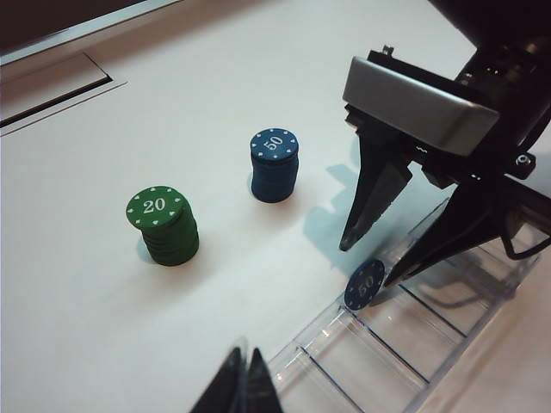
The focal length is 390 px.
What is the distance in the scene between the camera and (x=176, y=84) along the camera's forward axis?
1.509 ft

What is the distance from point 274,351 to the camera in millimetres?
253

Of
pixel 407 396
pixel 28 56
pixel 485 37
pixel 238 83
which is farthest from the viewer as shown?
pixel 28 56

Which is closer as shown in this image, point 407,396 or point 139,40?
point 407,396

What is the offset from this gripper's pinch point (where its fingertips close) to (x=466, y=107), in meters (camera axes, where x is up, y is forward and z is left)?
(0.078, 0.060, -0.082)

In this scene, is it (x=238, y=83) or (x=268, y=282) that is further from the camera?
(x=238, y=83)

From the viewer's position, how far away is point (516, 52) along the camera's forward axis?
0.193m

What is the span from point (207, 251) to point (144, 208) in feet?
0.207

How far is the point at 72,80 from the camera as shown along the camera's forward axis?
0.472 meters

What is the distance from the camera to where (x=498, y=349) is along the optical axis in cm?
24.9

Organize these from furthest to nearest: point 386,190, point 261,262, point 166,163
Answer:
point 166,163 > point 261,262 > point 386,190

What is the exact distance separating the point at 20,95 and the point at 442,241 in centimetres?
48.1

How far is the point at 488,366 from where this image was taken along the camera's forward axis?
243 mm

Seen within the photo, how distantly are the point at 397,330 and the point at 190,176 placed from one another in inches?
8.64

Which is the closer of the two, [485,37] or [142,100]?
[485,37]

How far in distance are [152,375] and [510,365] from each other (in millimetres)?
223

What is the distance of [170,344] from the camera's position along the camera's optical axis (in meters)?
0.259

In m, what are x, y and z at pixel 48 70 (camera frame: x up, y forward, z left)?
(0.172, 0.491, 0.293)

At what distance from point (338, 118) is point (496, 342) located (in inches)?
9.93

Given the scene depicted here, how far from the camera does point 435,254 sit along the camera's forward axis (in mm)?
241

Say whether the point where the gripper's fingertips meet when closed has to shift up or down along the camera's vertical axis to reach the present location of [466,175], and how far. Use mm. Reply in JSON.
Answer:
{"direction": "up", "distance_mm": 57}

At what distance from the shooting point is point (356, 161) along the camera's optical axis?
36.7cm

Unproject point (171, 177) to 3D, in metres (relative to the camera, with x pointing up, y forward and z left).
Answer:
(0.028, 0.360, 0.102)

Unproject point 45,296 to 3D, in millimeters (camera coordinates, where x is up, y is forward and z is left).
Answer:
(-64, 285, 172)

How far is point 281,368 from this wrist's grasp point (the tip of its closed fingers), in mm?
163

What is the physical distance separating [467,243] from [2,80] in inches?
21.49

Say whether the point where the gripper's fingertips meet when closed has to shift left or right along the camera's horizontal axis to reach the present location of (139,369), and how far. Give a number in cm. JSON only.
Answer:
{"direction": "left", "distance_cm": 8.2}
